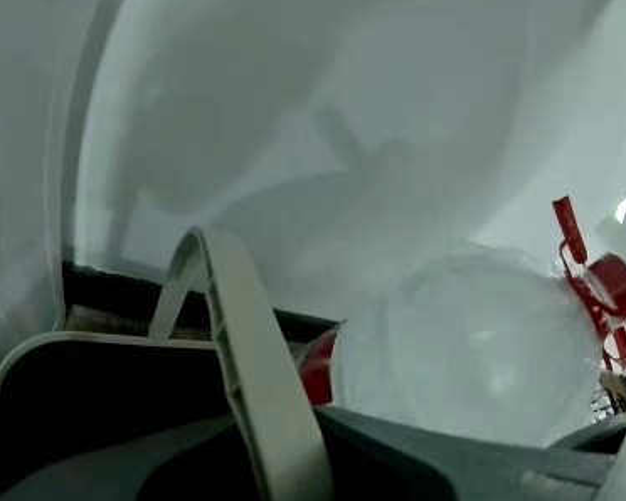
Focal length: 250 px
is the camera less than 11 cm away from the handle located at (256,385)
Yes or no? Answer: Yes.
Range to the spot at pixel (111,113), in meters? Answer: 0.164 m.
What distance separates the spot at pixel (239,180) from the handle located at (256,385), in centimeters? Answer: 21.4 cm.
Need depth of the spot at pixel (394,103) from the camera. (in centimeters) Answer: 22.6 cm.
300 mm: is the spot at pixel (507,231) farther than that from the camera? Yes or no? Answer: Yes.
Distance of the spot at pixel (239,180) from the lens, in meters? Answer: 0.247 m.
